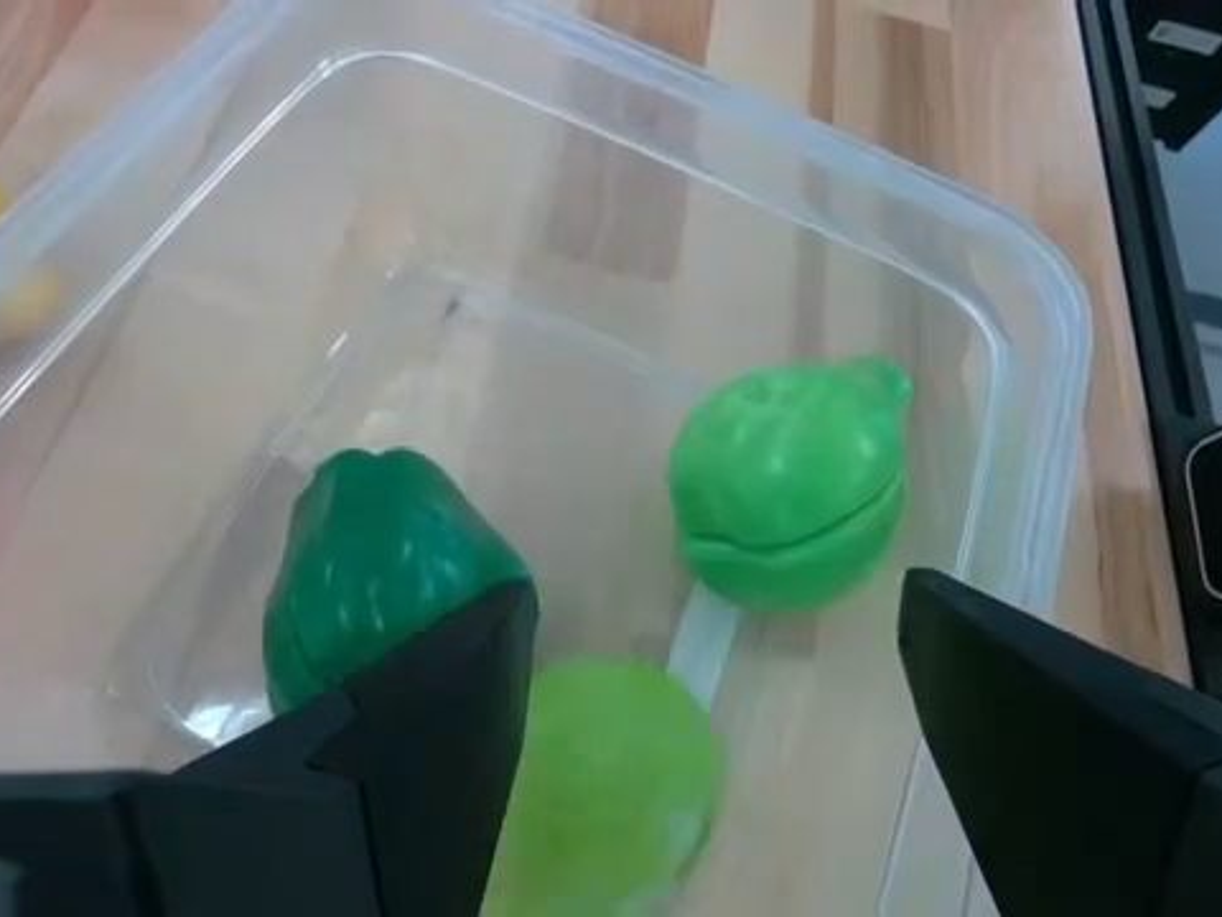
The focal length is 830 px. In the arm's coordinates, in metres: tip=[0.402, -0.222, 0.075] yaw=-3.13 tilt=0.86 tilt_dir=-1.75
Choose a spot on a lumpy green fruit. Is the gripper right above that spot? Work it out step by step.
Lumpy green fruit: at (795, 485)
Going straight down, the gripper lands at: (644, 684)
Gap right in the picture ≈ 0.025 m
Gap up in the picture ≈ 0.035 m
Picture right, in the arm's axes = (cos(yaw), sin(yaw)) = (cos(-3.13), sin(-3.13)) = (-1.000, -0.012)
Picture up, in the arm's axes = (-sin(yaw), cos(yaw)) = (0.012, -1.000)
Move = gap right × picture right + gap up × picture up = 0.025 × (-1.000, -0.012) + 0.035 × (0.012, -1.000) = (-0.025, -0.035) m
New position = tip + move = (0.402, -0.222) + (-0.025, -0.035) = (0.377, -0.257) m
Distance to move = √((-0.025)² + (-0.035)²) = 0.043 m
Lined up (within 0.02 m)? 0.043 ≥ 0.02, so no
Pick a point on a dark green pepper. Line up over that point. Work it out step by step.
Dark green pepper: at (388, 584)
Going straight down, the gripper lands at: (644, 684)
Gap right in the picture ≈ -0.044 m
Gap up in the picture ≈ 0.010 m
Picture right, in the arm's axes = (cos(yaw), sin(yaw)) = (cos(-3.13), sin(-3.13)) = (-1.000, -0.012)
Picture up, in the arm's axes = (-sin(yaw), cos(yaw)) = (0.012, -1.000)
Move = gap right × picture right + gap up × picture up = -0.044 × (-1.000, -0.012) + 0.010 × (0.012, -1.000) = (0.044, -0.009) m
New position = tip + move = (0.402, -0.222) + (0.044, -0.009) = (0.446, -0.231) m
Distance to move = √(0.044² + (-0.009)²) = 0.045 m
Lined up before moving (within 0.02 m)? 0.045 ≥ 0.02, so no
